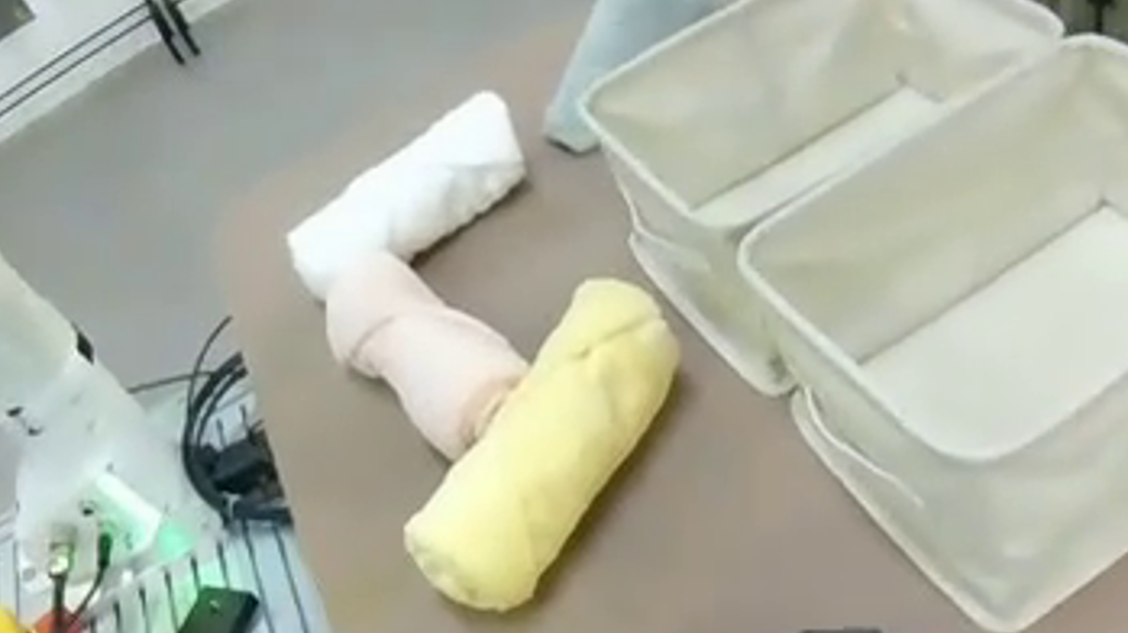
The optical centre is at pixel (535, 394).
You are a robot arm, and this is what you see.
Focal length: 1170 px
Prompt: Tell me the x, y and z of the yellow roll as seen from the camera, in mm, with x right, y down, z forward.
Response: -8, 50, 671

